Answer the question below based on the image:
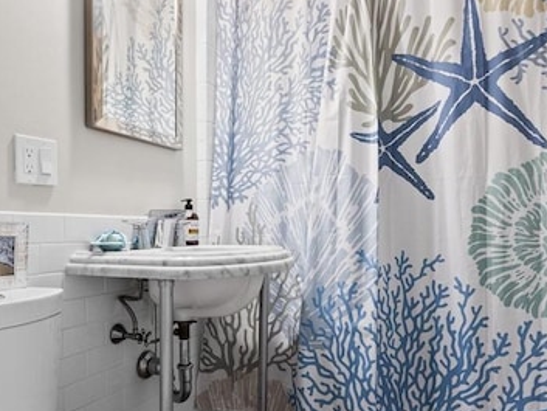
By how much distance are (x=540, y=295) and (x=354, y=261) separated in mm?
561

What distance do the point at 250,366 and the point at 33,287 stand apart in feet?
3.12

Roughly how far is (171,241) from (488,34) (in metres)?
1.21

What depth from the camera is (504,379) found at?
1.53m

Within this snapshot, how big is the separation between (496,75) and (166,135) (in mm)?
1094

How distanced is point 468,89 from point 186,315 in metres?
1.14

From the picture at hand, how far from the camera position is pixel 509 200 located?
1561 millimetres

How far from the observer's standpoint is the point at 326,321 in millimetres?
1660

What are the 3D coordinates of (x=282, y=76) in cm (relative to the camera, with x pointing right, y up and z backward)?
(3, 48, -184)

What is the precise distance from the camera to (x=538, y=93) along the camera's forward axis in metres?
1.55

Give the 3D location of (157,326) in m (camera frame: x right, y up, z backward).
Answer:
(-0.39, -0.40, -1.55)

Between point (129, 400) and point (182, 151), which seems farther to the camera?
point (182, 151)

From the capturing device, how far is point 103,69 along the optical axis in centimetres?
138

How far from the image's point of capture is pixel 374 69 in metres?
1.68

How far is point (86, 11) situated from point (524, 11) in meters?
1.32

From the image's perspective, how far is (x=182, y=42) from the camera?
1784mm

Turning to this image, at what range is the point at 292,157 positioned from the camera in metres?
1.79

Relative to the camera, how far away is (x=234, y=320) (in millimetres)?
1819

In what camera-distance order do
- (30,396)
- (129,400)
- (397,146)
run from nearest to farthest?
(30,396) → (129,400) → (397,146)

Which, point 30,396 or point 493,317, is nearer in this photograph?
point 30,396

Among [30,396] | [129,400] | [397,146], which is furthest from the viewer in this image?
[397,146]

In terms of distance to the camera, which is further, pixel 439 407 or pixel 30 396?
pixel 439 407

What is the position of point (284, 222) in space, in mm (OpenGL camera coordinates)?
(36, -66, -1792)
